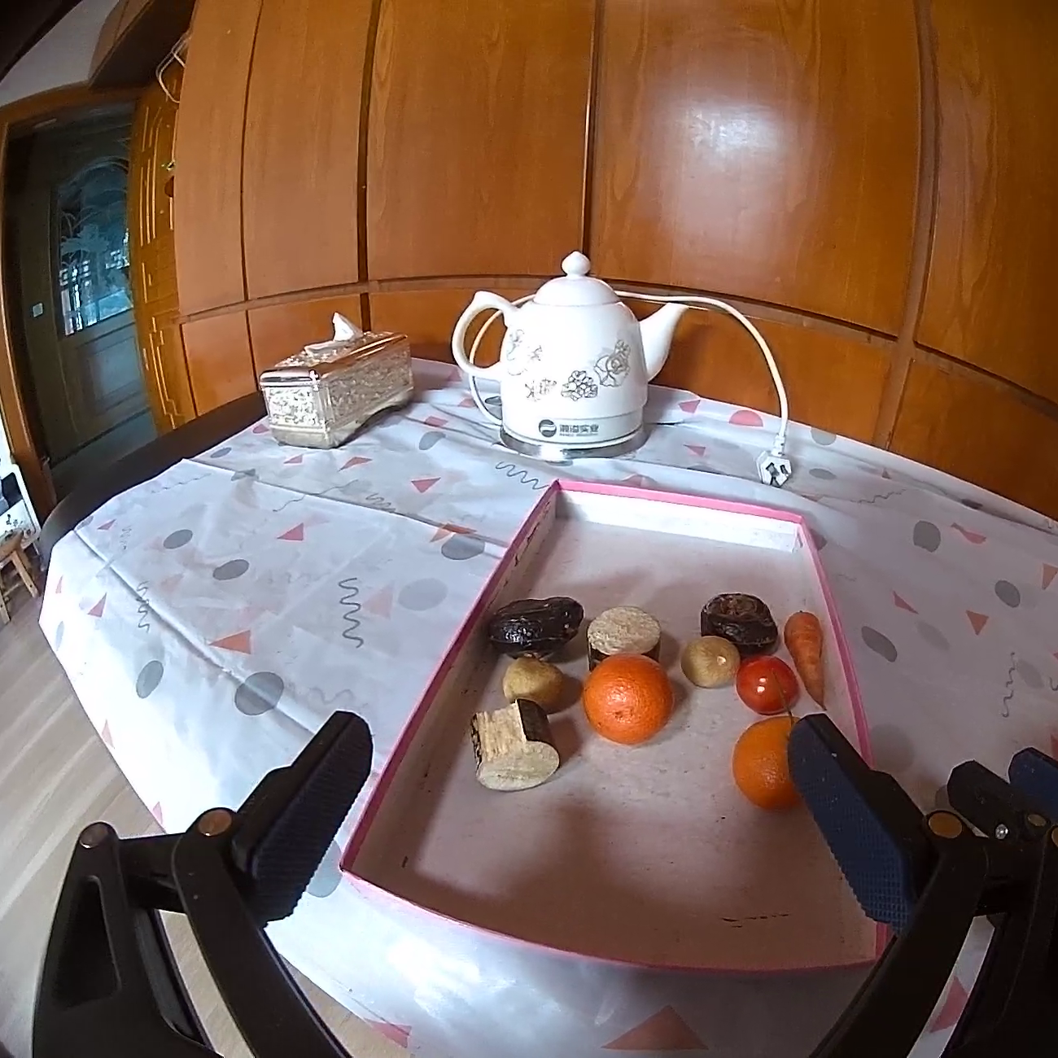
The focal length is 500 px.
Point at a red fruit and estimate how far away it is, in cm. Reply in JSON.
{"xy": [766, 681], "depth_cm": 22.1}
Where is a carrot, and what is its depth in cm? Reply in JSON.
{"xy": [802, 633], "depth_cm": 25.4}
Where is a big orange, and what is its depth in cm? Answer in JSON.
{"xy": [625, 692], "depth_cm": 19.8}
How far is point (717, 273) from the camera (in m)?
0.483
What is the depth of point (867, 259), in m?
0.402
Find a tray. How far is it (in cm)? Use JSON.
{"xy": [639, 854], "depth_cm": 17.1}
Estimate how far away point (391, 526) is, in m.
0.365
